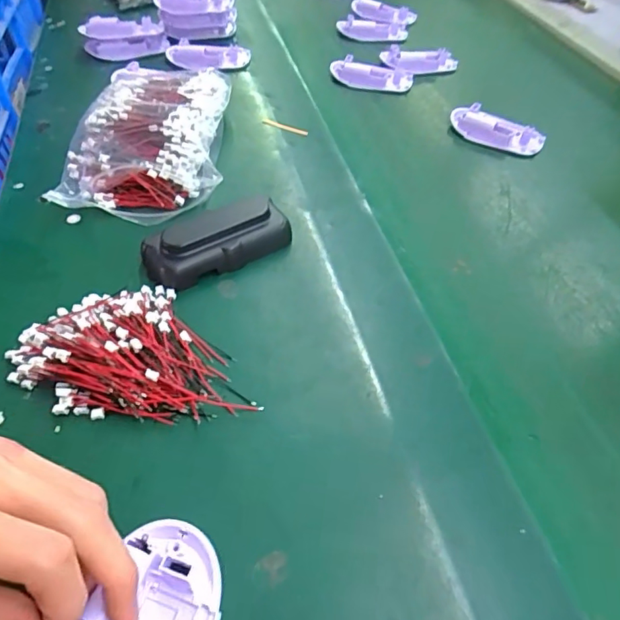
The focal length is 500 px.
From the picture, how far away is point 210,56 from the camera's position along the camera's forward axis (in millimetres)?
586

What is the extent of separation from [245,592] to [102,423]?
12.5 cm

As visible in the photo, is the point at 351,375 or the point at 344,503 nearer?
the point at 344,503

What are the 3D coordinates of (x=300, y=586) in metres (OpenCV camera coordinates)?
(-0.004, 0.129, 0.236)

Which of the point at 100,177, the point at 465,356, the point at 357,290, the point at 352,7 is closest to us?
the point at 465,356

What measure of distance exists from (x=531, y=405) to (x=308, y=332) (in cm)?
14.7

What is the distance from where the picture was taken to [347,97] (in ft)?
1.930

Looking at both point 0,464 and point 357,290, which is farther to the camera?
point 357,290

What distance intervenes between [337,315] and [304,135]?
231 millimetres

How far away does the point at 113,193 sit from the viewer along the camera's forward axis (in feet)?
1.359

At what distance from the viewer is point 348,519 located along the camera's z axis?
0.257 metres

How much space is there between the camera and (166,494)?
26.4 centimetres

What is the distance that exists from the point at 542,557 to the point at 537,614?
0.026 m

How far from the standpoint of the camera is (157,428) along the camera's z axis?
0.290 metres

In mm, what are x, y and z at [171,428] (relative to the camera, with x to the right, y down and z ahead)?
(-80, 68, 289)

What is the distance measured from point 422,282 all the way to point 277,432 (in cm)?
15.8

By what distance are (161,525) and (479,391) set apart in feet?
0.641

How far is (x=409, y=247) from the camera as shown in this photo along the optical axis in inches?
16.01

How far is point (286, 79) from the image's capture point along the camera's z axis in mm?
602

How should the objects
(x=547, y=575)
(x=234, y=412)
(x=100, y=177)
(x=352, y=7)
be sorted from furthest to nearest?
(x=352, y=7) → (x=100, y=177) → (x=234, y=412) → (x=547, y=575)

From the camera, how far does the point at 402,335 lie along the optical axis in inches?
13.03

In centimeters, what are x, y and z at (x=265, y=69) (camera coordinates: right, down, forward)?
(-5.4, -29.2, 61.3)

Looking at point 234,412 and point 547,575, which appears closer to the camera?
point 547,575
